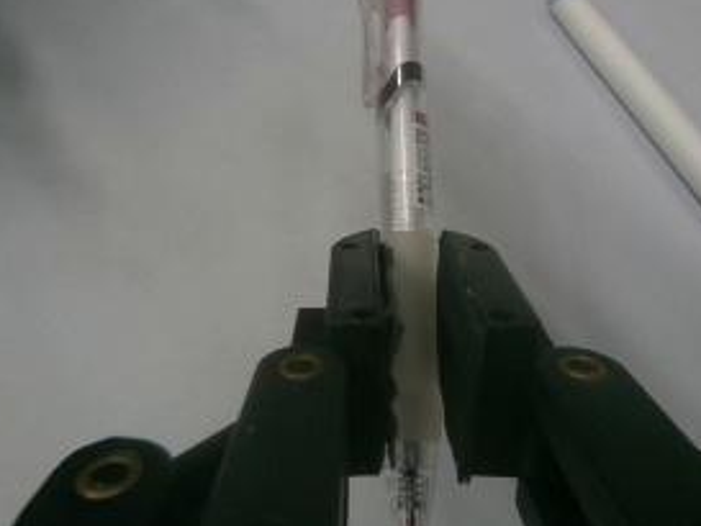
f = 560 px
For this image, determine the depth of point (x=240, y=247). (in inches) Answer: 7.5 inches.
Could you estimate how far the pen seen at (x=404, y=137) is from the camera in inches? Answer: 3.8 inches.
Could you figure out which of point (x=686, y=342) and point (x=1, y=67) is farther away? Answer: Point (x=1, y=67).
